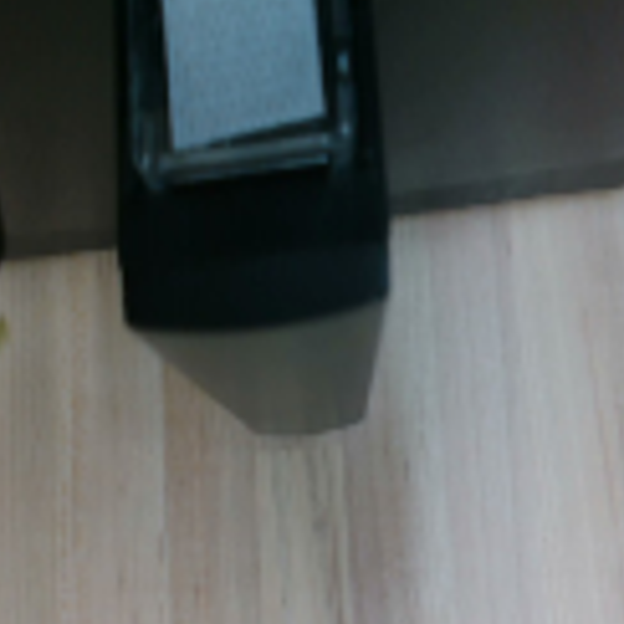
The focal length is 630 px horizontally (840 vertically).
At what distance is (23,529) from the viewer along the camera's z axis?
0.766 feet

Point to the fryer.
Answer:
[248,217]

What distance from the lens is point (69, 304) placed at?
0.788 feet

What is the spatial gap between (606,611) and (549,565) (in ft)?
0.069

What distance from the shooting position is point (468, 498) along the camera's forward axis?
0.727 feet

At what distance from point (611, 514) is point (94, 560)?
0.181 metres

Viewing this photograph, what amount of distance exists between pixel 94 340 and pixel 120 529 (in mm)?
53

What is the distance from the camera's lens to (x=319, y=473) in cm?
22.4

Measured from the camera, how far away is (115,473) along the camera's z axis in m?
0.232

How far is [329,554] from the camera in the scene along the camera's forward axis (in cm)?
22.0

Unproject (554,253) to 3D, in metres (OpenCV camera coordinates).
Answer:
(0.086, -0.016, 0.227)

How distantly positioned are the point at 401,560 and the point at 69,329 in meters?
0.137

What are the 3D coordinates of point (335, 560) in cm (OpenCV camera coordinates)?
(0.8, 6.4, 22.0)

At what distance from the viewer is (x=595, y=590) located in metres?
0.216

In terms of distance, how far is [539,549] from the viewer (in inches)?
8.60
